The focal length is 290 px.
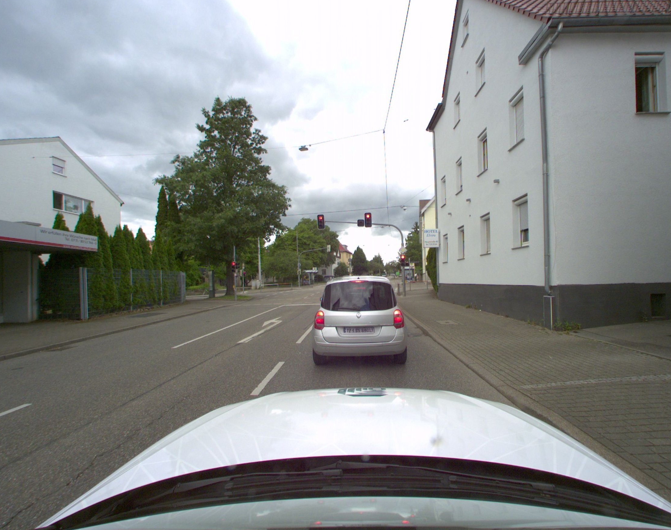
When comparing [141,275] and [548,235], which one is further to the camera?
[141,275]

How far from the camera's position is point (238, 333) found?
28.6 ft

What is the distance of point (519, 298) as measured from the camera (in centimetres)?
815

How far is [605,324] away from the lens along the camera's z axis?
6.41 metres

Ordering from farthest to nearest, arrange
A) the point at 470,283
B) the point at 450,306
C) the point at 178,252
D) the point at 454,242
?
the point at 178,252, the point at 454,242, the point at 450,306, the point at 470,283

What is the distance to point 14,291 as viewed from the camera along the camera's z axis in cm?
1295

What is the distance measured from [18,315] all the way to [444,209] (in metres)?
19.2

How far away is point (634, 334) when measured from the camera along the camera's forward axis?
5.46 meters

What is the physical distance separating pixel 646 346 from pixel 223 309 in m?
16.6

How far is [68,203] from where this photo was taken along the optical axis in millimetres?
26220

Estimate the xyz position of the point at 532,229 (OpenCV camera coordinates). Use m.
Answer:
(5.26, -0.92, 7.50)

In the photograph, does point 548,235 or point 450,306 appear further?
point 450,306

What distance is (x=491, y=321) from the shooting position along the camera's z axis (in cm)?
816

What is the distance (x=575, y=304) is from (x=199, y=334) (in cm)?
1000

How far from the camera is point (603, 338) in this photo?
5406 mm

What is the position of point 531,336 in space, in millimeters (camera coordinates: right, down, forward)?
(4320, 1555, 6108)

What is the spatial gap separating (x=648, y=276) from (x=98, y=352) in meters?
13.1

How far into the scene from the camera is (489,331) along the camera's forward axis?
6872mm

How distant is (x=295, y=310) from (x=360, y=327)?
9874mm

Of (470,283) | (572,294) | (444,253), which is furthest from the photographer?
(444,253)

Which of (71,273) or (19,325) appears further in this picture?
(71,273)

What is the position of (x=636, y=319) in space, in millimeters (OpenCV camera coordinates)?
(7098, 1263, 6364)

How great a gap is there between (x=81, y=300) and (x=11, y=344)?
16.3 ft
